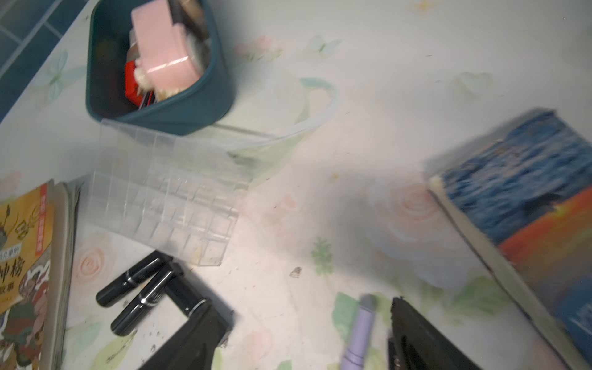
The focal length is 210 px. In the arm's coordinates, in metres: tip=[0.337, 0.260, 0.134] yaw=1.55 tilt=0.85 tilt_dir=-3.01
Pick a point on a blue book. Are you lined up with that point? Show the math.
Blue book: pixel (528, 198)
Spot straight below the gripper: (320, 293)
Error right in the picture ≈ 0.189 m
Error up in the picture ≈ 0.078 m
Picture right, in the arm's axes = (cos(yaw), sin(yaw)) = (cos(1.55), sin(1.55)) = (0.021, 1.000)
Picture up, in the arm's axes = (-sin(yaw), cos(yaw)) = (-1.000, 0.021)
Move = error right × picture right + error up × picture up = 0.189 × (0.021, 1.000) + 0.078 × (-1.000, 0.021) = (-0.074, 0.191) m
Target = tip + move = (0.337, 0.260) + (-0.074, 0.191) = (0.263, 0.451) m
Length of the move = √((-0.074)² + 0.191²) = 0.205 m
Lined up (within 0.02 m)? 0.205 ≥ 0.02, so no
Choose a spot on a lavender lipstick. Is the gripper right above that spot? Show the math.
Lavender lipstick: pixel (358, 333)
Spot straight below the gripper: (320, 293)
Error right in the picture ≈ 0.034 m
Error up in the picture ≈ -0.029 m
Picture right, in the arm's axes = (cos(yaw), sin(yaw)) = (cos(1.55), sin(1.55)) = (0.021, 1.000)
Picture up, in the arm's axes = (-sin(yaw), cos(yaw)) = (-1.000, 0.021)
Move = error right × picture right + error up × picture up = 0.034 × (0.021, 1.000) + (-0.029) × (-1.000, 0.021) = (0.030, 0.033) m
Target = tip + move = (0.337, 0.260) + (0.030, 0.033) = (0.367, 0.293) m
Length of the move = √(0.030² + 0.033²) = 0.045 m
Lined up (within 0.02 m)? 0.045 ≥ 0.02, so no
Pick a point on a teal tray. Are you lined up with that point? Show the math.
Teal tray: pixel (192, 108)
Spot straight below the gripper: (320, 293)
Error right in the picture ≈ -0.142 m
Error up in the picture ≈ 0.187 m
Picture right, in the arm's axes = (cos(yaw), sin(yaw)) = (cos(1.55), sin(1.55)) = (0.021, 1.000)
Picture up, in the arm's axes = (-sin(yaw), cos(yaw)) = (-1.000, 0.021)
Move = error right × picture right + error up × picture up = -0.142 × (0.021, 1.000) + 0.187 × (-1.000, 0.021) = (-0.190, -0.138) m
Target = tip + move = (0.337, 0.260) + (-0.190, -0.138) = (0.147, 0.122) m
Length of the move = √((-0.190)² + (-0.138)²) = 0.235 m
Lined up (within 0.02 m)? 0.235 ≥ 0.02, so no
